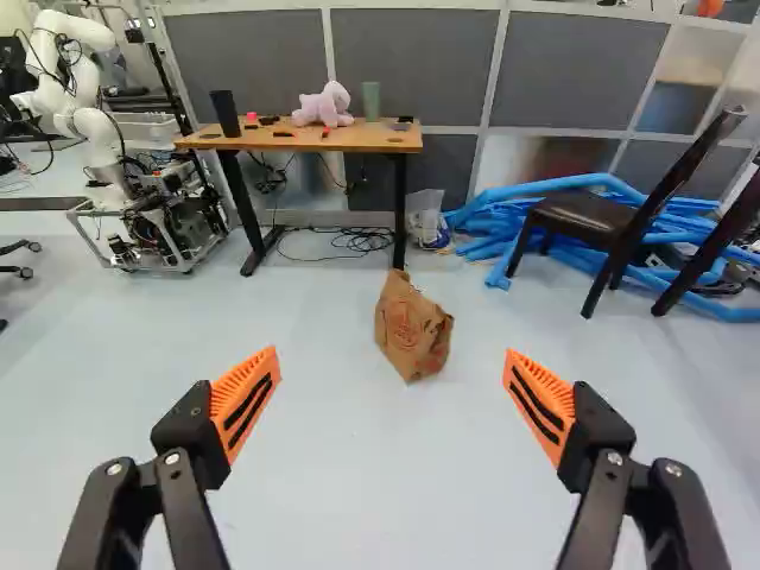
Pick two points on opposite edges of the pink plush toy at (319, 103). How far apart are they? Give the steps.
True size ~ 23.9 cm
Endpoints: (299, 103), (349, 103)
Size in pixels = 349 - 299 = 50 px
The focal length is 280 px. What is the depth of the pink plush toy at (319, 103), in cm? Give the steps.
Depth = focal length * true size / size in pixels = 280 * 23.9 / 50 = 133.8 cm
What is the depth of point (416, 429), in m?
0.992
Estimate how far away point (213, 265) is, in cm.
171.7
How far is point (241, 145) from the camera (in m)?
1.177
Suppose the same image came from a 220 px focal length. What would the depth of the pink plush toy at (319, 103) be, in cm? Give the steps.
Depth = focal length * true size / size in pixels = 220 * 23.9 / 50 = 105.2 cm
